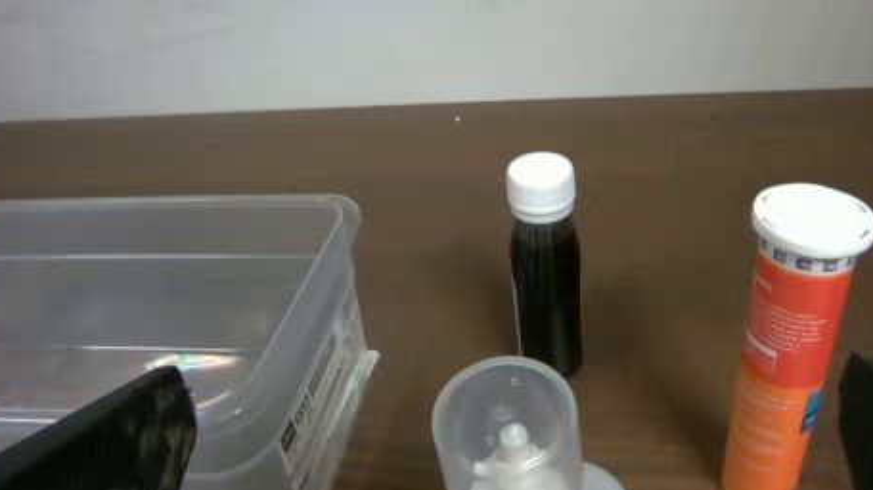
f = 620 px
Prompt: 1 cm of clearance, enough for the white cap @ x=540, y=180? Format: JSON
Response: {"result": false}

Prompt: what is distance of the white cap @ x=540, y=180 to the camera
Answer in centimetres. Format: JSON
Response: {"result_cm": 26.7}

